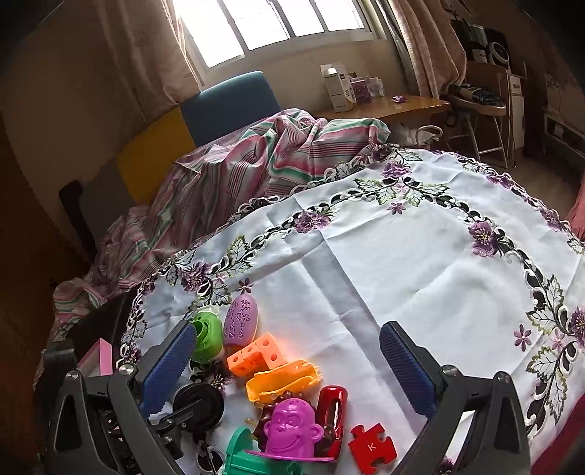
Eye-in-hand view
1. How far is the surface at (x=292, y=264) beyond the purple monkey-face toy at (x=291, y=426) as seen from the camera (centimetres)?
20.4
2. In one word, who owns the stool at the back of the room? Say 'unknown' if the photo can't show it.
Unknown
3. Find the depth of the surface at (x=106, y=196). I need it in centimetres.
77.4
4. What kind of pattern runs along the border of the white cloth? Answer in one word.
Floral
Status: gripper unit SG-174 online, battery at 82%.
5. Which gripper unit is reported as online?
Unit SG-174
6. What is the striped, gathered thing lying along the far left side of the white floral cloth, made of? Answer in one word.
Fabric
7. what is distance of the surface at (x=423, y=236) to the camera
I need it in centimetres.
25.9
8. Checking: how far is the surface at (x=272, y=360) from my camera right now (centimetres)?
20.5
